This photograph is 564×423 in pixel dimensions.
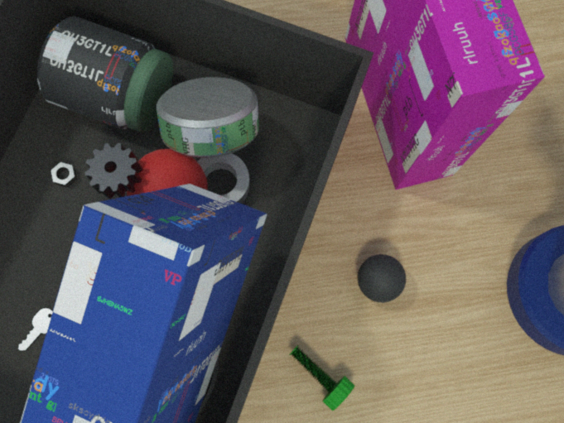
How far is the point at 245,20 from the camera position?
520 mm

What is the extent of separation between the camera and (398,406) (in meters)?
0.552

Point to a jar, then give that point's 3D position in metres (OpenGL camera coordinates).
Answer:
(103, 74), at (-0.151, 0.116, -0.535)

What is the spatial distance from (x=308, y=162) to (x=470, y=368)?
0.783ft

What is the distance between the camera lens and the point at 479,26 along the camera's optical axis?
16.68 inches

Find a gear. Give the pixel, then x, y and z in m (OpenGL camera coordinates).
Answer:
(113, 170), at (-0.137, 0.033, -0.516)

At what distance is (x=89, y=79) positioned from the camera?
53.8 cm

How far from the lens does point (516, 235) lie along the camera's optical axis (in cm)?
59.8

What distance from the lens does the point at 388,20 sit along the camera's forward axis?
509 millimetres

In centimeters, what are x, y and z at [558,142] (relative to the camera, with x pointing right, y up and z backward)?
(27.3, 6.8, -62.5)

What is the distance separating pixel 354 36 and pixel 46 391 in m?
0.430

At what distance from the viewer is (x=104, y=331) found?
0.323 m

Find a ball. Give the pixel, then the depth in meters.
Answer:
[381, 278], 0.539 meters

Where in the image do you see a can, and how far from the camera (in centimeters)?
(208, 117), 50.6 centimeters

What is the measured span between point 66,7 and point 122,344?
0.411 metres

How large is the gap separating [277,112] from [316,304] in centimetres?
19.0

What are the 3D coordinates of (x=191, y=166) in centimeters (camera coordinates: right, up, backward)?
(-7.5, 3.7, -52.6)

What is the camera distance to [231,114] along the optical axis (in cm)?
50.8
